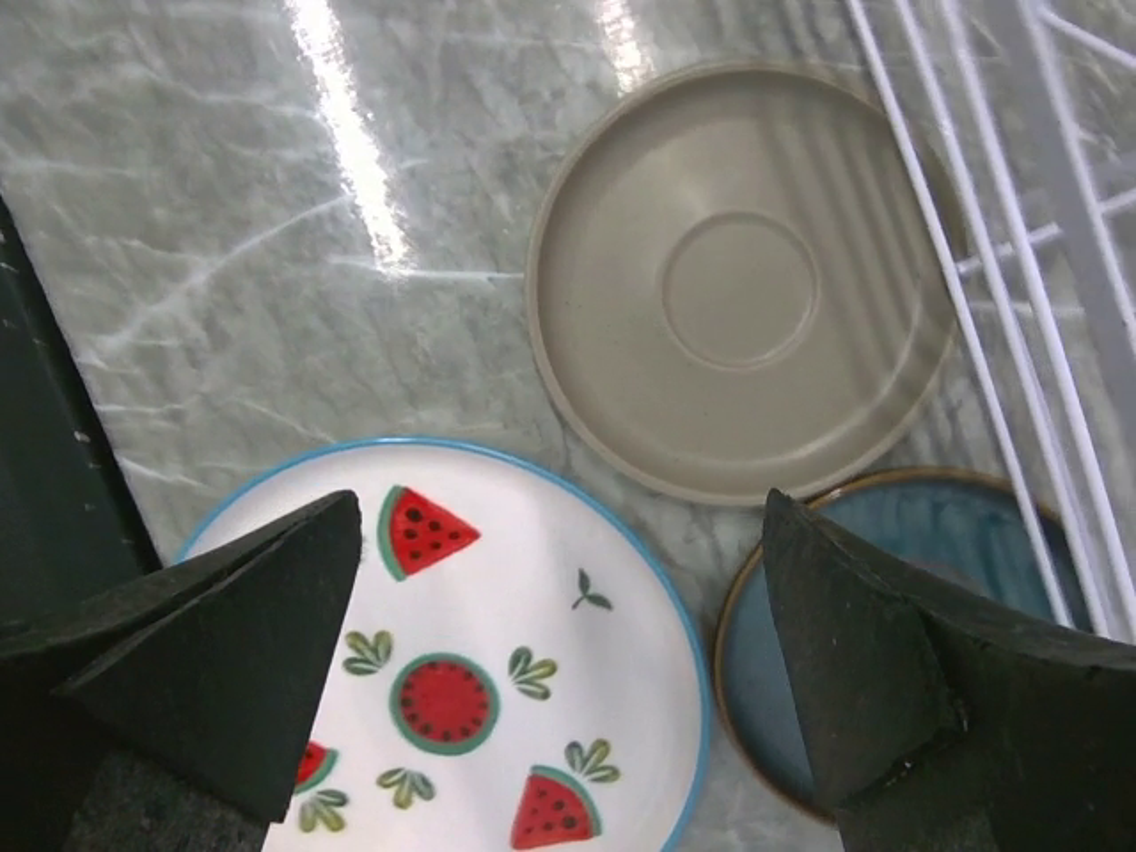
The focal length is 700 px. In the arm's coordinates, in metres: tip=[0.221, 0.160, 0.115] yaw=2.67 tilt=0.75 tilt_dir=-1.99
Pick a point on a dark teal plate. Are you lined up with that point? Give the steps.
Dark teal plate: at (952, 522)
Where the gripper would land if lowered straight down: (581, 443)
Error right in the image: about 0.130 m
Error up in the image: about -0.029 m
Image right, in the arm's axes = (cos(yaw), sin(yaw)) = (cos(2.67), sin(2.67)) = (-0.891, 0.454)
Image up, in the arm's axes = (-sin(yaw), cos(yaw)) = (-0.454, -0.891)
Move = error right * image right + error up * image up = 0.130 * (-0.891, 0.454) + (-0.029) * (-0.454, -0.891) = (-0.103, 0.085) m
Goal = tip + move = (0.221, 0.160) + (-0.103, 0.085) = (0.118, 0.245) m
Length of the move = sqrt((-0.103)^2 + 0.085^2) = 0.134 m
Lined up (within 0.02 m)? 0.134 >= 0.02, so no
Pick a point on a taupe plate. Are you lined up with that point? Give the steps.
Taupe plate: at (742, 318)
Where the gripper would land if lowered straight down: (581, 443)
Error right in the image: about 0.056 m
Error up in the image: about 0.042 m
Image right, in the arm's axes = (cos(yaw), sin(yaw)) = (cos(2.67), sin(2.67)) = (-0.891, 0.454)
Image up, in the arm's axes = (-sin(yaw), cos(yaw)) = (-0.454, -0.891)
Move = error right * image right + error up * image up = 0.056 * (-0.891, 0.454) + 0.042 * (-0.454, -0.891) = (-0.069, -0.012) m
Goal = tip + move = (0.221, 0.160) + (-0.069, -0.012) = (0.152, 0.148) m
Length of the move = sqrt((-0.069)^2 + (-0.012)^2) = 0.070 m
Lined up (within 0.02 m)? 0.070 >= 0.02, so no
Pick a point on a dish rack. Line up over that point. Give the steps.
Dish rack: at (980, 54)
Where the gripper would land if lowered straight down: (581, 443)
Error right in the image: about 0.131 m
Error up in the image: about 0.129 m
Image right, in the arm's axes = (cos(yaw), sin(yaw)) = (cos(2.67), sin(2.67)) = (-0.891, 0.454)
Image up, in the arm's axes = (-sin(yaw), cos(yaw)) = (-0.454, -0.891)
Move = error right * image right + error up * image up = 0.131 * (-0.891, 0.454) + 0.129 * (-0.454, -0.891) = (-0.175, -0.055) m
Goal = tip + move = (0.221, 0.160) + (-0.175, -0.055) = (0.046, 0.105) m
Length of the move = sqrt((-0.175)^2 + (-0.055)^2) = 0.183 m
Lined up to begin with (within 0.02 m)? 0.183 >= 0.02, so no
